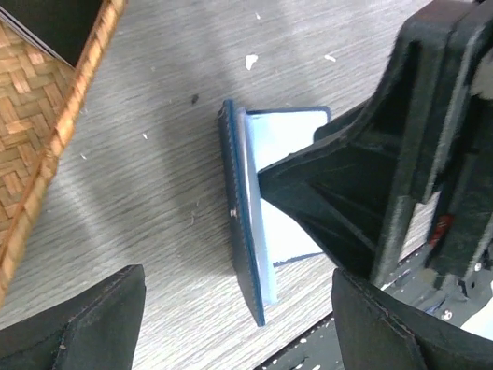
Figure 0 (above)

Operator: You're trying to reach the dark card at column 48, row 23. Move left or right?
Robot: left
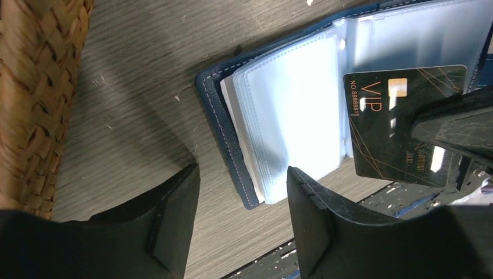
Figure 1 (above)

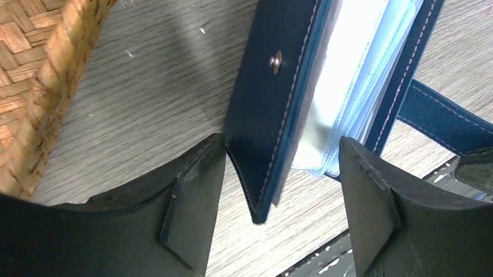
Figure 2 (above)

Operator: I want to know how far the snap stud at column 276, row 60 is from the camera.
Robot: 120 mm
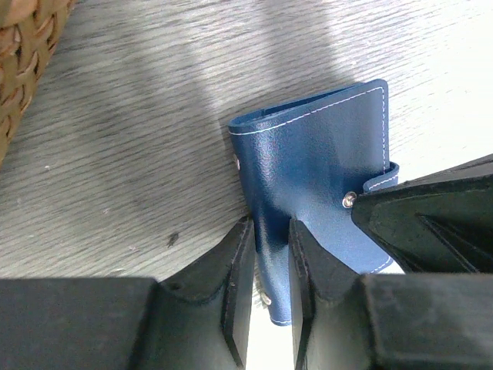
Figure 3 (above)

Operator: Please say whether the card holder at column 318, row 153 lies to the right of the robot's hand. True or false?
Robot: true
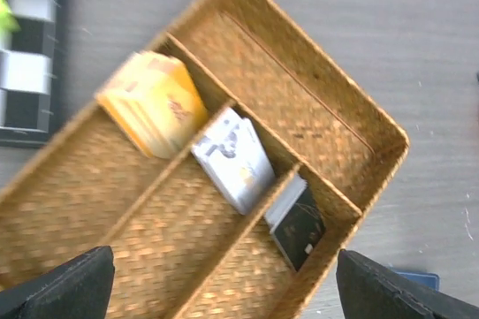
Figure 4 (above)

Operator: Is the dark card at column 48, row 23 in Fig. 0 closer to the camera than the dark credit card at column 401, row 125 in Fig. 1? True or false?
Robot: false
